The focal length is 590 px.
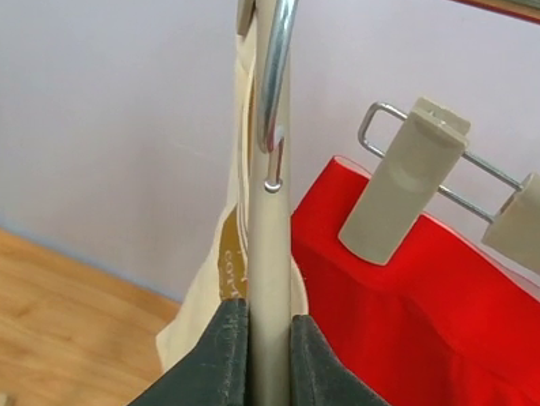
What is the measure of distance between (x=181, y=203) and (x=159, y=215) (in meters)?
0.037

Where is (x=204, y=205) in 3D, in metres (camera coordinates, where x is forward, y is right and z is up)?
(0.566, -0.062, -0.003)

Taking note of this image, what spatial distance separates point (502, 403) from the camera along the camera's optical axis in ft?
0.707

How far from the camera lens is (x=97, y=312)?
25.76 inches

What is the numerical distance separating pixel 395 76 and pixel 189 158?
0.203 metres

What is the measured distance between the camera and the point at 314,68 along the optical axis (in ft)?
1.438

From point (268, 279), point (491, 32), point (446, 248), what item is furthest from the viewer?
point (491, 32)

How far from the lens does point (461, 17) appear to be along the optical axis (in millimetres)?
377

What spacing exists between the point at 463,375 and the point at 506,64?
0.794 ft

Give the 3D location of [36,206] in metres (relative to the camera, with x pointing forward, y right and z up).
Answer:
(0.661, -0.261, -0.005)

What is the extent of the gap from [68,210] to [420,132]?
54.4 centimetres

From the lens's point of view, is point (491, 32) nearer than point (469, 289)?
No

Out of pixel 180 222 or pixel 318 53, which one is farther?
pixel 180 222

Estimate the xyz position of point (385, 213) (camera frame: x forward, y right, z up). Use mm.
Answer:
(188, 37, -3)

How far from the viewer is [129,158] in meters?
0.559

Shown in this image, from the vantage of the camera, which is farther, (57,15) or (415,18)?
(57,15)

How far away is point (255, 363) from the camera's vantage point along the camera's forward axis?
4.47 inches

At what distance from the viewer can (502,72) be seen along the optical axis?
38.8 cm

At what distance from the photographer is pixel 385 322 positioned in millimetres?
213

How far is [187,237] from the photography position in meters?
0.606

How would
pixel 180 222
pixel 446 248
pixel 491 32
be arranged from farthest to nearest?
pixel 180 222
pixel 491 32
pixel 446 248

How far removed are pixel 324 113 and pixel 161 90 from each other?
139mm

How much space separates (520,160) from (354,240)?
0.275 m
